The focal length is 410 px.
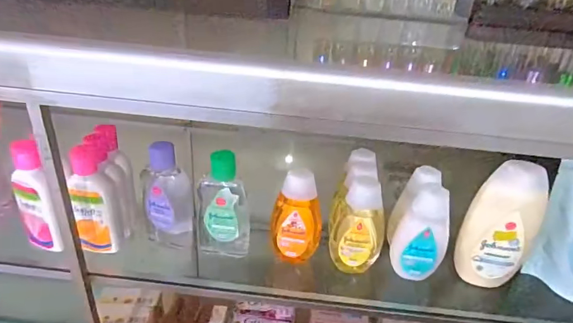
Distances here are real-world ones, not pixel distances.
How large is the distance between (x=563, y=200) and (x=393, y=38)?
265 millimetres

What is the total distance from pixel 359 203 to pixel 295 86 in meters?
0.19

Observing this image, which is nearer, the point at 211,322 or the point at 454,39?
the point at 454,39

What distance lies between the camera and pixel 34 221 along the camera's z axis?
1.483 ft

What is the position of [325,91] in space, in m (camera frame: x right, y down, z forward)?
(0.028, -0.049, 0.286)

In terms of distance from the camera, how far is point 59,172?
371mm

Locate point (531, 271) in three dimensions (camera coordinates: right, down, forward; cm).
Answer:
(29.2, 13.1, 48.4)

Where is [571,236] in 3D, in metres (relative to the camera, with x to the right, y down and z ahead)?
(0.308, 0.081, 0.439)

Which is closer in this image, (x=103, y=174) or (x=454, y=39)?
(x=103, y=174)

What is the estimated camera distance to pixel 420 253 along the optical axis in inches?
17.42

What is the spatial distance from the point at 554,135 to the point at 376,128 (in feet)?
0.40

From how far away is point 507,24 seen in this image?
0.50 meters

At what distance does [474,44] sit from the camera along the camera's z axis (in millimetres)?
508

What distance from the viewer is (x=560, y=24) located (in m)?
0.49

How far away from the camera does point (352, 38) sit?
0.51 meters

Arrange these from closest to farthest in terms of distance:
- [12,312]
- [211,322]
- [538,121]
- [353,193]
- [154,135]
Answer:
[538,121] < [353,193] < [211,322] < [154,135] < [12,312]

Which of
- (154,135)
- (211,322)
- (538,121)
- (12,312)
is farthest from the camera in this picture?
(12,312)

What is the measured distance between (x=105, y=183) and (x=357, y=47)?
0.34m

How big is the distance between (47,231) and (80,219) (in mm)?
53

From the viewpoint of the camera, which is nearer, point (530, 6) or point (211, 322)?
point (530, 6)

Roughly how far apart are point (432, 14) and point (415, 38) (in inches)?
1.29

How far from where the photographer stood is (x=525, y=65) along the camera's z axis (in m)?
0.51

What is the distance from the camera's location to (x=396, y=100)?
278mm
